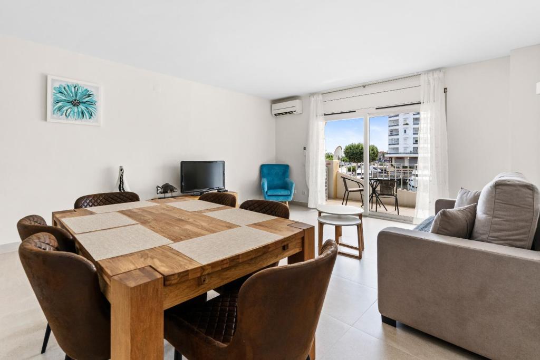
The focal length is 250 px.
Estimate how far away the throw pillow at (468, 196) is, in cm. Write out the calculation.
Edges: (456, 197), (479, 197)
Actual size ≈ 20.7 cm
Apparent size = 479 − 456 = 23 px
Distance from the camera = focal length × actual size ÷ apparent size = 250 × 20.7 ÷ 23 = 225.0 cm
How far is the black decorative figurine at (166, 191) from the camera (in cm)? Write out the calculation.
Edges: (156, 190), (177, 190)
Actual size ≈ 34.0 cm
Apparent size = 177 − 156 = 21 px
Distance from the camera = focal length × actual size ÷ apparent size = 250 × 34.0 ÷ 21 = 404.8 cm
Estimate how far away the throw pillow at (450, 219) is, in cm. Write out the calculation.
Edges: (433, 221), (474, 221)
Actual size ≈ 25.6 cm
Apparent size = 474 − 433 = 41 px
Distance from the camera = focal length × actual size ÷ apparent size = 250 × 25.6 ÷ 41 = 156.1 cm
